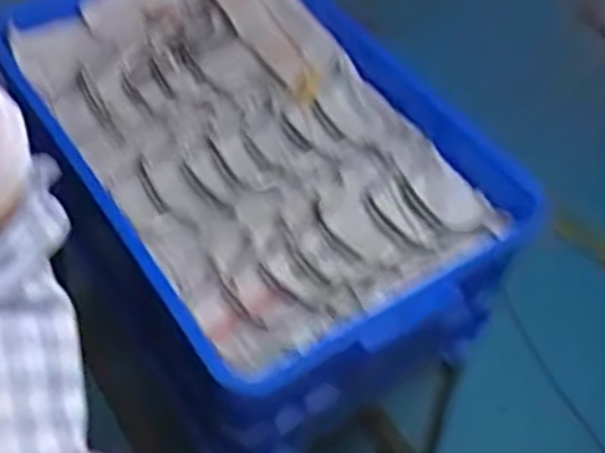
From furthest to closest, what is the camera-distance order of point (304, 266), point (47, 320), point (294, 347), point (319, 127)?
point (319, 127), point (304, 266), point (294, 347), point (47, 320)

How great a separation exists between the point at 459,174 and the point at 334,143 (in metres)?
0.128

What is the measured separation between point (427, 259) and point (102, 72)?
394mm

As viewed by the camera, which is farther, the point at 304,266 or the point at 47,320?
the point at 304,266

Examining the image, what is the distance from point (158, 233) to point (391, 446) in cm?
64.8

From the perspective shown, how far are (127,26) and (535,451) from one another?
986 millimetres

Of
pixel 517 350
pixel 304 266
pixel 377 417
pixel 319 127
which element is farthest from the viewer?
pixel 517 350

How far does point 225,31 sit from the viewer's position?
935 mm

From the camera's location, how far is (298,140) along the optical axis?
0.862 meters

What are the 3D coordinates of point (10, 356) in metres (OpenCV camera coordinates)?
(-0.129, 0.058, 0.375)

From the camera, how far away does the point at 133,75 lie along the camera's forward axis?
90.0 centimetres

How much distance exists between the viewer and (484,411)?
4.877 feet

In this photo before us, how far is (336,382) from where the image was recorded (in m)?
0.730

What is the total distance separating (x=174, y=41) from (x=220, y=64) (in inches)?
2.34

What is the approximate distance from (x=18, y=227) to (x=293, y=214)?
1.458ft

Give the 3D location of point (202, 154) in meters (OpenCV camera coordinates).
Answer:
(-0.099, -0.071, 0.835)

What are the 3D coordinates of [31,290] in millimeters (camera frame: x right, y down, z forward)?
(-124, 29, 385)

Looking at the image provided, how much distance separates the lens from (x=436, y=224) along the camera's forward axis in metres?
0.810

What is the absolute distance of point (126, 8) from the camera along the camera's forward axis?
893 millimetres

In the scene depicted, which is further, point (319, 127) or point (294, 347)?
point (319, 127)

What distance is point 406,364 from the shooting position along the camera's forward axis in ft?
2.747

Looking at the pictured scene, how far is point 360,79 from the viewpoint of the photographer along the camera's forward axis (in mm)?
898

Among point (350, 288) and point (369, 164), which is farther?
point (369, 164)
